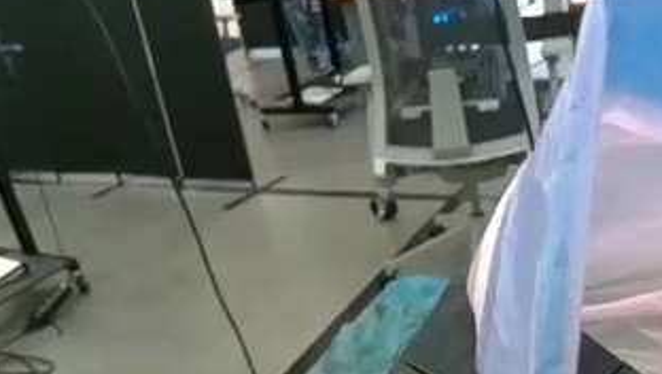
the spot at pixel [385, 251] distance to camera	258 centimetres
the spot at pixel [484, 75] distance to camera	189 centimetres
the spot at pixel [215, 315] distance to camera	245 centimetres
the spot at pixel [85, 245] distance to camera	324 centimetres
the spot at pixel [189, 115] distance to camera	344 centimetres
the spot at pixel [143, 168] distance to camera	364 centimetres
